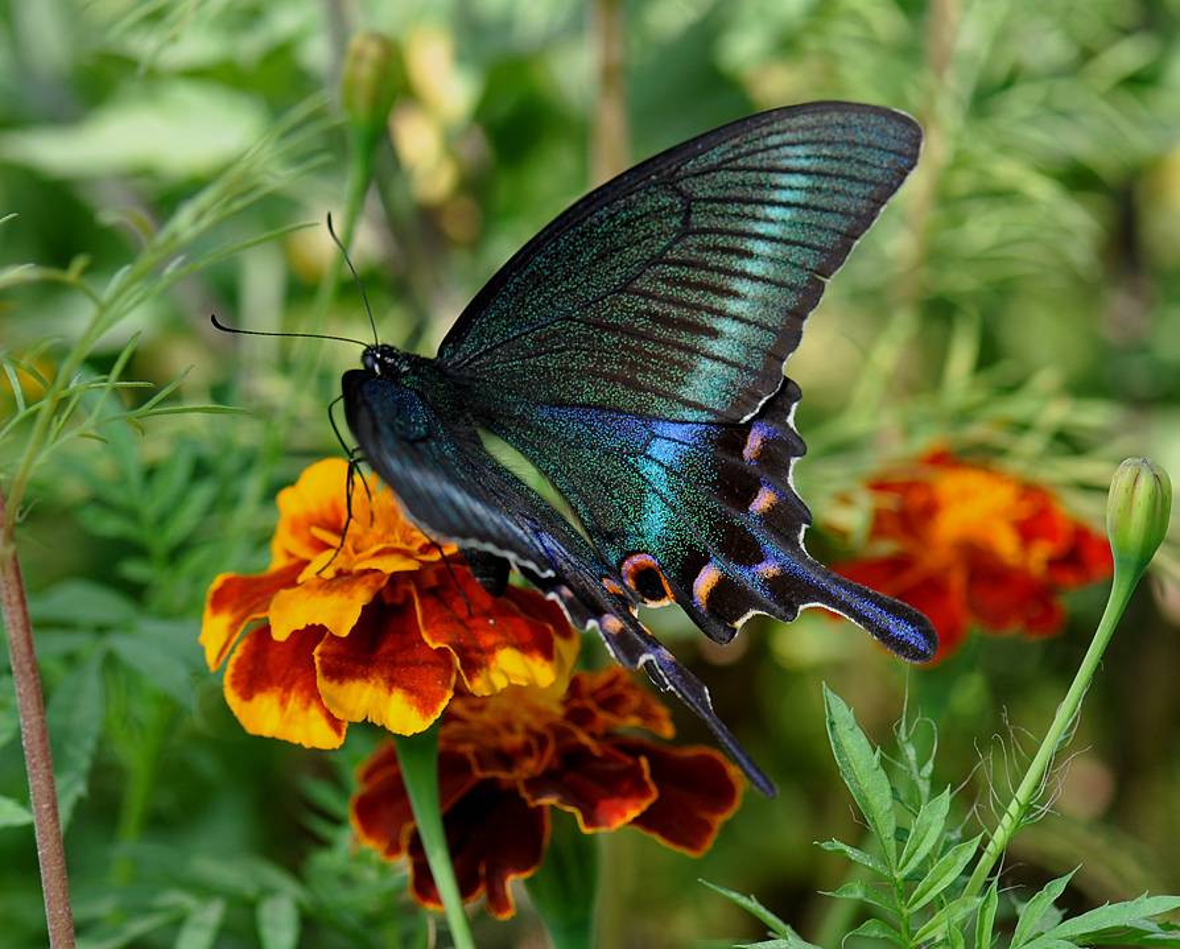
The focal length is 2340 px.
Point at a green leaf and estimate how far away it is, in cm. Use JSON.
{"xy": [862, 772], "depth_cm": 24.5}
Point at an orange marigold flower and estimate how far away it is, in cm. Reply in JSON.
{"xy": [541, 776], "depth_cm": 28.5}
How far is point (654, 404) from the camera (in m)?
0.321
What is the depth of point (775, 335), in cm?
31.4
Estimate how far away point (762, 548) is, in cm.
30.4
